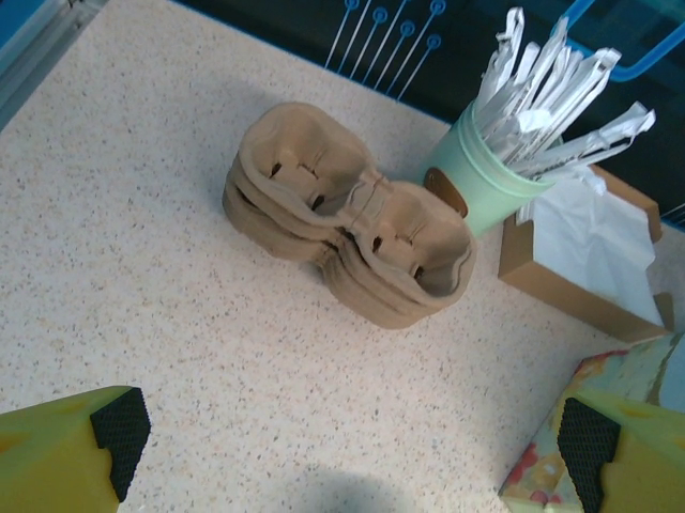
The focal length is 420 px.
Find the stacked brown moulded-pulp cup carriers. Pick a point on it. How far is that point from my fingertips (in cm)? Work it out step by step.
Where the fingertips would meet: at (348, 408), depth ≈ 9.3 cm
Stacked brown moulded-pulp cup carriers: at (348, 230), depth ≈ 32.7 cm
Ahead = object depth - fingertip depth = 32.7 - 9.3 = 23.4 cm
Right of the fingertips ≈ 0.3 cm
Down from the fingertips ≈ -5.4 cm
Total distance = √(ahead² + right² + down²) = √(23.4² + 0.3² + (-5.4)²) = 24.0 cm
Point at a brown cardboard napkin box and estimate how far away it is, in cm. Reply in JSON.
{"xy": [583, 257], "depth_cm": 50.7}
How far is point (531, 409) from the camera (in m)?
0.441
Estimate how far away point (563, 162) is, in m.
0.354
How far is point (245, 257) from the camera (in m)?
0.399
